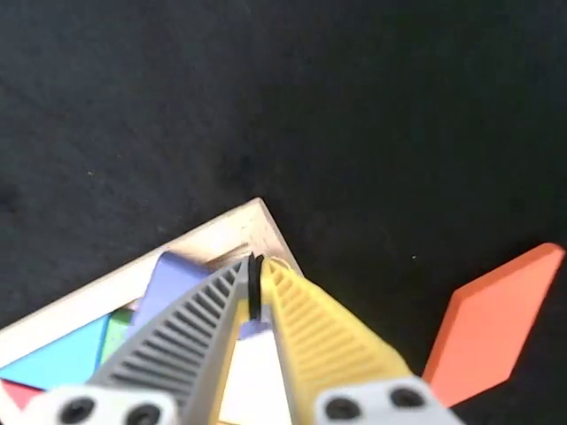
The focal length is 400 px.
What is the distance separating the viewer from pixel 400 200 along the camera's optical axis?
12.5 centimetres

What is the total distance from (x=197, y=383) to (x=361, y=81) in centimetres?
9.0

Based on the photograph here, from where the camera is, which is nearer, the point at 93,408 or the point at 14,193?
the point at 93,408

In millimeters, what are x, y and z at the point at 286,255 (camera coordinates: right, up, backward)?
(4, -15, -124)

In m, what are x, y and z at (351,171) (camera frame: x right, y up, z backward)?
(0.024, 0.011, -0.123)

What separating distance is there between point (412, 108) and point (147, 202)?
85 millimetres

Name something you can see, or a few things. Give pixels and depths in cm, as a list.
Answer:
- square wooden tray (222, 232): 12.2 cm
- orange parallelogram (493, 324): 13.3 cm

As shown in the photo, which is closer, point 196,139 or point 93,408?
point 93,408

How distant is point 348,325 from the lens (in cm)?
9.4

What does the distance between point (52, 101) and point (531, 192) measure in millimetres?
146

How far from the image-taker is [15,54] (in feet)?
0.381

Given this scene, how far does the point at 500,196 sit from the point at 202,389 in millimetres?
103

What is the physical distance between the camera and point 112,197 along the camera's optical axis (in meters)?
0.126

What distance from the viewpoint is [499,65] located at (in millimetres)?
115

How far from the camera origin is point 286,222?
0.417 feet

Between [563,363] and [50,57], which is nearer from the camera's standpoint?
[50,57]

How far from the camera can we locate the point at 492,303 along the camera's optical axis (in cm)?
13.0

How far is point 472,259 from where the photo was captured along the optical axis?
130 millimetres
